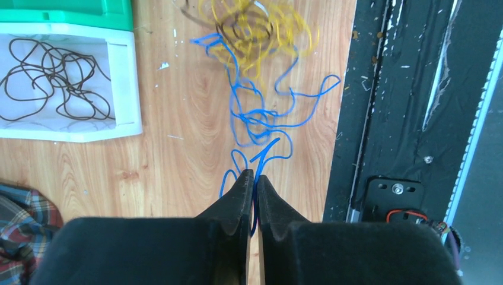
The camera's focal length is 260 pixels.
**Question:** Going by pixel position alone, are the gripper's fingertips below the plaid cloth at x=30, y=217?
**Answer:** No.

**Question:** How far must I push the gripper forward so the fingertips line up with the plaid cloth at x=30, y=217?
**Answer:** Approx. 7.1 cm.

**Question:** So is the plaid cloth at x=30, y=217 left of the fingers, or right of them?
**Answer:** Left, I think.

